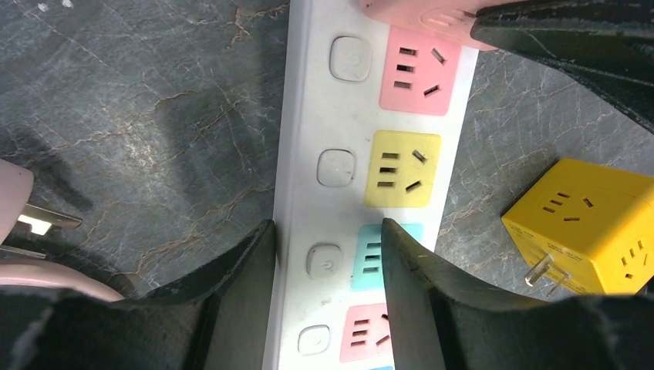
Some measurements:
Question: Starting your eye at the pink adapter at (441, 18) in the image and moving it to the white power strip, does your gaze move right or left?
[A] left [B] right
Answer: [A] left

Question: Which direction should a lid resting on the white power strip be shifted in the image to cover the pink adapter instead, right or left?
[A] left [B] right
Answer: [B] right

Question: In top-left-origin pixel coordinates, would checking whether the y of the white power strip is below the y of the pink adapter numerically return true?
[A] no [B] yes
Answer: [A] no

